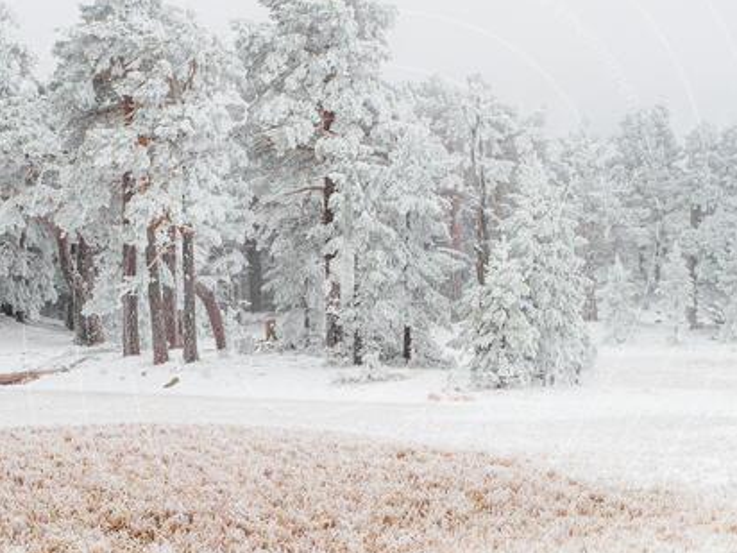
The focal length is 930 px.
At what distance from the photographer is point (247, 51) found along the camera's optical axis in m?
34.9

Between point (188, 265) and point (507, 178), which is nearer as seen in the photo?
point (188, 265)

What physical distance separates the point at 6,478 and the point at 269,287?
25.1 m

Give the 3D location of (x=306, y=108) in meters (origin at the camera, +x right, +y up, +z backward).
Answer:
(-2.18, 5.87, -33.07)

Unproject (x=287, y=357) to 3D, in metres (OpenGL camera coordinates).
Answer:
(-3.04, -3.01, -34.49)

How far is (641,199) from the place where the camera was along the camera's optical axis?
237 feet

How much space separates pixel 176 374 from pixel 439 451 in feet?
54.2

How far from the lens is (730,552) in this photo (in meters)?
10.5

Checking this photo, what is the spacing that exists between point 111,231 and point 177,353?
5448 mm

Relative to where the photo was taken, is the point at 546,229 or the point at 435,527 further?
the point at 546,229

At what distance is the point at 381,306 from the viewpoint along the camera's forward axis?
3253 centimetres

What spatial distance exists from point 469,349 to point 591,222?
40297mm

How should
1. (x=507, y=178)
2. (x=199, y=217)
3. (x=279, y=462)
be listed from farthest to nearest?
(x=507, y=178) > (x=199, y=217) > (x=279, y=462)

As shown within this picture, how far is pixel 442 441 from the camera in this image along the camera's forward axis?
19.3m

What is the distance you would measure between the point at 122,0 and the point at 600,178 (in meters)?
46.9

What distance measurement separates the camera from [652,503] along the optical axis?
44.1ft

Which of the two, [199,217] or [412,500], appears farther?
[199,217]

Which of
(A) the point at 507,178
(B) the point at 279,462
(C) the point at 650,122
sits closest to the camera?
(B) the point at 279,462

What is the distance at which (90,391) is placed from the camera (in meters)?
29.5

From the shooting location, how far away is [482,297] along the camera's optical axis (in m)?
31.9

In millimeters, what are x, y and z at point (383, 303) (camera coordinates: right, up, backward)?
(521, -954, -32603)

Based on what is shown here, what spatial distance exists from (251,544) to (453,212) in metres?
32.9

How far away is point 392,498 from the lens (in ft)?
43.0
